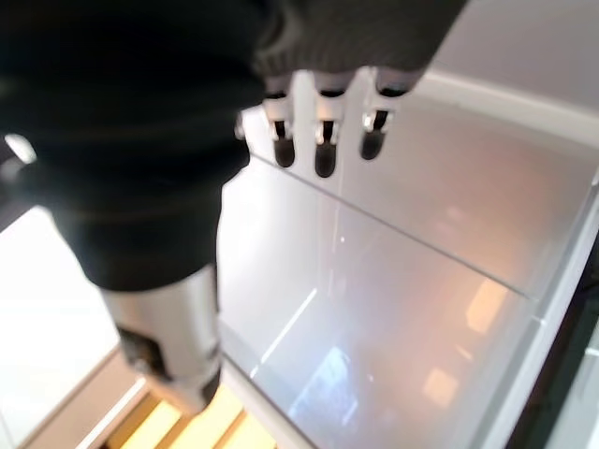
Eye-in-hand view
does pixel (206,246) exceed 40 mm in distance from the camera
Yes.

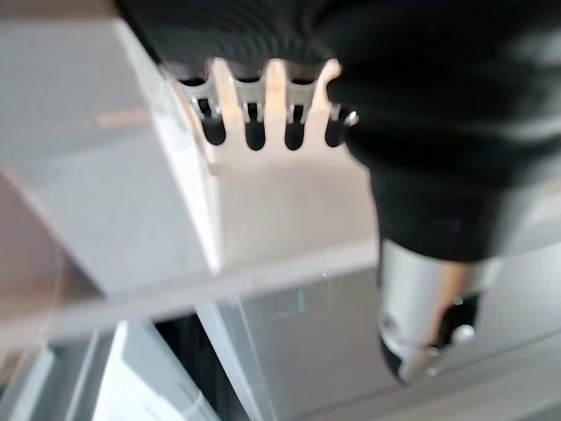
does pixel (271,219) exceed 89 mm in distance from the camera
Yes.

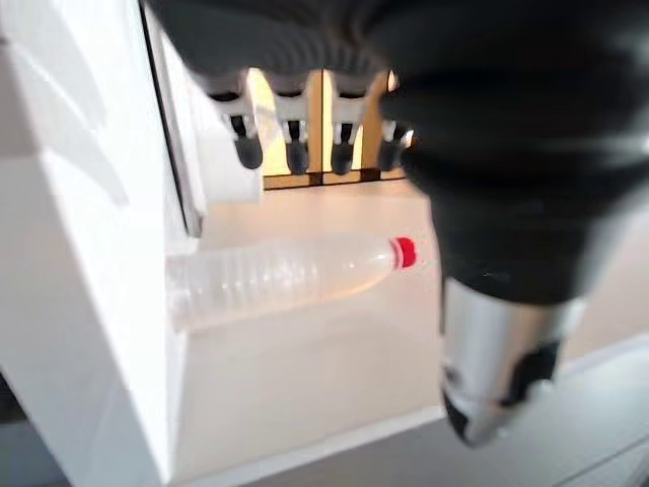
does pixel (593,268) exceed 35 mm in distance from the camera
Yes.

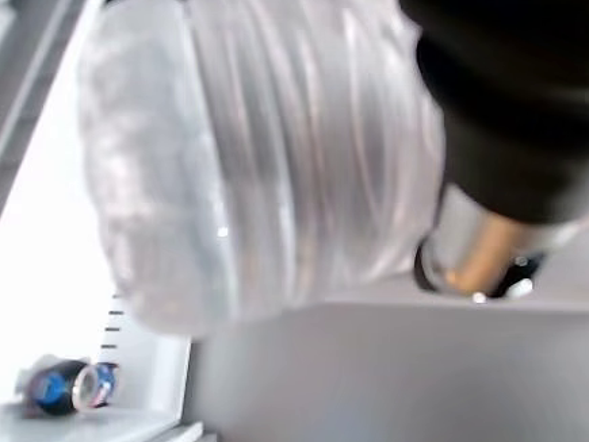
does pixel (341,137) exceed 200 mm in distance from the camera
No.

